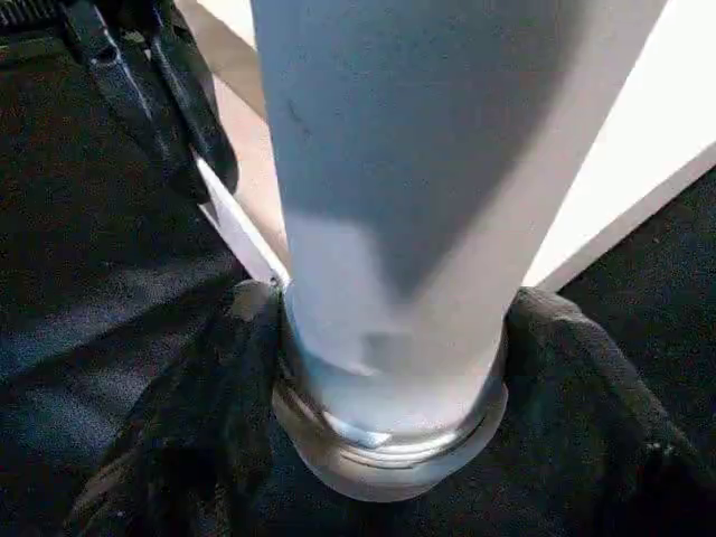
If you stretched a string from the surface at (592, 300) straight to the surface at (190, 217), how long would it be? 18.8 cm.
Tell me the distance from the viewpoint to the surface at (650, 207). 22.4 cm.
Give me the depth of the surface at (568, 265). 19.9 cm.
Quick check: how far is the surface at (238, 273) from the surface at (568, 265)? 14.8 cm.
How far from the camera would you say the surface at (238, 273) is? 19.1 cm.
